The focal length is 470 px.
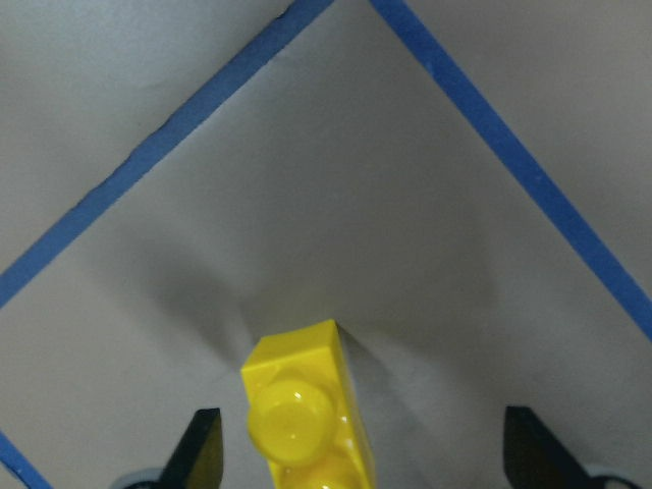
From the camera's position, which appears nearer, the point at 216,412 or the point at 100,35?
the point at 216,412

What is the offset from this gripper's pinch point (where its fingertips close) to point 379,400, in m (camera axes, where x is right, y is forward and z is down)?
(0.008, 0.030, 0.005)

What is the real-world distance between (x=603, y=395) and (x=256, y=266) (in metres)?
0.146

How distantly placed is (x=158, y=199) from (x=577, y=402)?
0.602ft

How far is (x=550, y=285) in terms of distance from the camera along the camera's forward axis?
0.183m

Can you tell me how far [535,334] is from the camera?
7.29 inches

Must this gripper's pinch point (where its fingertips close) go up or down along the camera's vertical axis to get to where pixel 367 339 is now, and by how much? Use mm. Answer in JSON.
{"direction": "up", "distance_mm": 20}

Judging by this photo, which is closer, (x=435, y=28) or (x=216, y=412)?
(x=216, y=412)

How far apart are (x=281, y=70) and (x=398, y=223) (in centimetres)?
7.3

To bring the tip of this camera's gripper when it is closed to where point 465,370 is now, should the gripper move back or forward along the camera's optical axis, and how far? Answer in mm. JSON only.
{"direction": "forward", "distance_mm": 27}

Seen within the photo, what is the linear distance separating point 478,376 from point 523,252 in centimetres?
5.2

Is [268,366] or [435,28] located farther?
[435,28]

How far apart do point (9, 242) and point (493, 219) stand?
0.191m

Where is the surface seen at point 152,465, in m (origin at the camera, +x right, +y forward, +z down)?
(-0.073, 0.195, 0.090)

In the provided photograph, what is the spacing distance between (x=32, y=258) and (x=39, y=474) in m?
0.091

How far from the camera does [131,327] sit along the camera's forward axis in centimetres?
19.0

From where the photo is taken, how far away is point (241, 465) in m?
0.194

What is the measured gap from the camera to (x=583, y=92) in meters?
0.177

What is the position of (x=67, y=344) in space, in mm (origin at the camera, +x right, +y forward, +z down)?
(-106, 191, 40)

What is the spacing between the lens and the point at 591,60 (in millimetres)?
175

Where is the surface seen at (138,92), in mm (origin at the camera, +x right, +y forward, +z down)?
(-73, 181, -59)

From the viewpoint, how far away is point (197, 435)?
12.8cm

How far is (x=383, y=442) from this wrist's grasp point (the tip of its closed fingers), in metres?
0.039

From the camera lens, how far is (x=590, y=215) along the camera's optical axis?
0.593ft

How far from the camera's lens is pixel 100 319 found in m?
0.190
